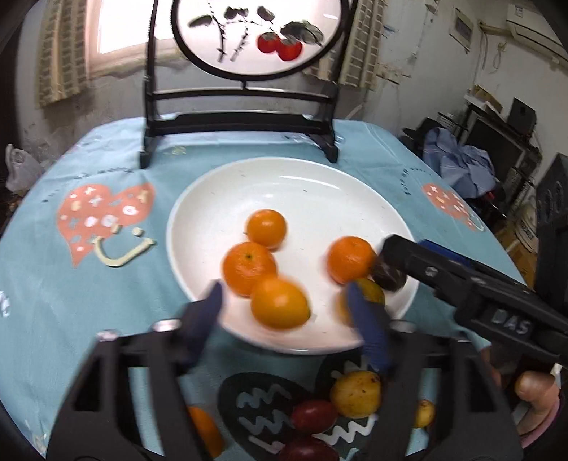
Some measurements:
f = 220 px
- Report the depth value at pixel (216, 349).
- 146 millimeters
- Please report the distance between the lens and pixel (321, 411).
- 108 millimeters
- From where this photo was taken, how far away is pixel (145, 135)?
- 292 millimeters
